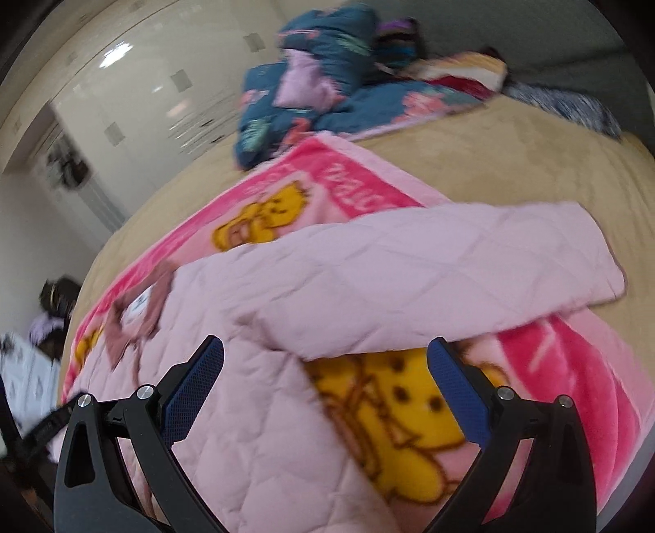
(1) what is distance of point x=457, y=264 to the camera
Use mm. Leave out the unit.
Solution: 201
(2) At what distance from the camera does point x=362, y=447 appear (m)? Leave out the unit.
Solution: 0.17
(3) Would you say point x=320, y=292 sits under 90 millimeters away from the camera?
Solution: No.
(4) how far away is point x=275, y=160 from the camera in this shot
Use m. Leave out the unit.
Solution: 0.63
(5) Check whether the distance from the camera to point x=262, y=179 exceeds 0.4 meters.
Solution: Yes.
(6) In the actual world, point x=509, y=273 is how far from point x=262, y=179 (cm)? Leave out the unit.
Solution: 56
